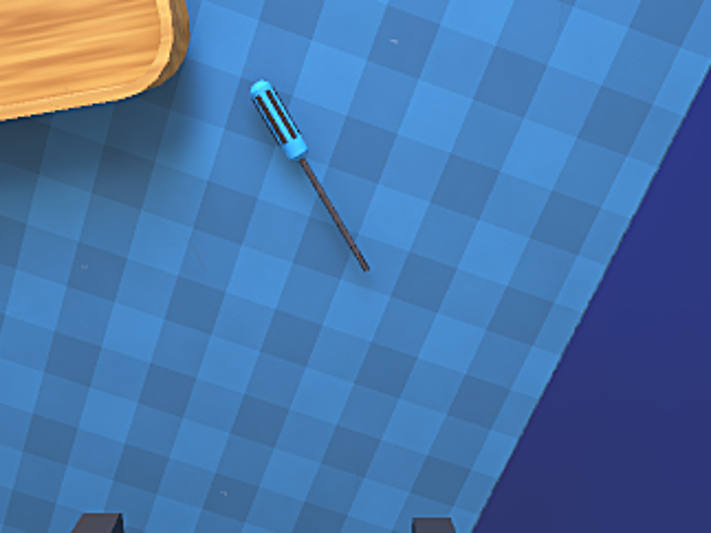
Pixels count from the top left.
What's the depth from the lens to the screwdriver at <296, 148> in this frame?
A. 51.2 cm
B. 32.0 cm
B.
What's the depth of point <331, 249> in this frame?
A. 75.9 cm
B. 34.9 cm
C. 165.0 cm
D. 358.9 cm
B.
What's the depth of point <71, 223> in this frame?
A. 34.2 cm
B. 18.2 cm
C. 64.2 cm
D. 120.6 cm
A.
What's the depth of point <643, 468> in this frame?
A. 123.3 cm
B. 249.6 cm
A.
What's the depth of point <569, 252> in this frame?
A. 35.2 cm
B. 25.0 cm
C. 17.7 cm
A.
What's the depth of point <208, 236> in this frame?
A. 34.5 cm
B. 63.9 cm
A.
